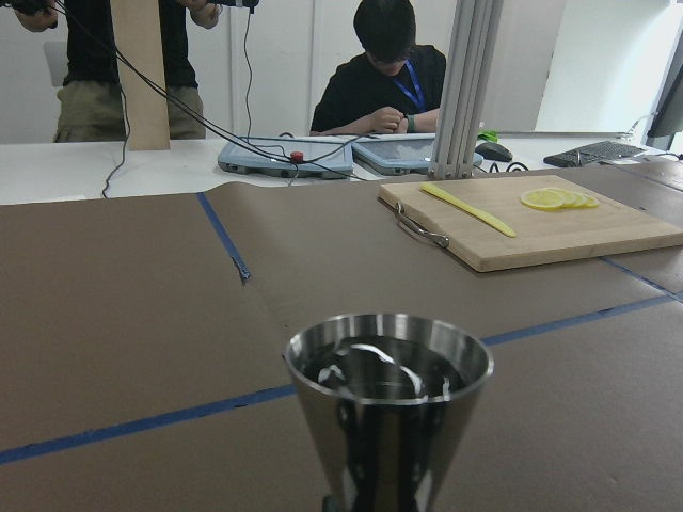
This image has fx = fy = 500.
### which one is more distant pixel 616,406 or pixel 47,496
Pixel 616,406

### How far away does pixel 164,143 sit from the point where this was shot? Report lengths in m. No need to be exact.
1.20 meters

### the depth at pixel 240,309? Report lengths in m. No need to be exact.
0.50 meters

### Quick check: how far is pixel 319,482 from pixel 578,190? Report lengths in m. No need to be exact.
0.75 meters

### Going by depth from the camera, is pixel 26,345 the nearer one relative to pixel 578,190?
Yes

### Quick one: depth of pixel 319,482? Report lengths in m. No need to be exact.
0.30 meters

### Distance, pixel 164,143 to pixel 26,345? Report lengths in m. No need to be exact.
0.87 meters

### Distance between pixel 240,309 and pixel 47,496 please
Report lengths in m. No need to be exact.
0.24 meters

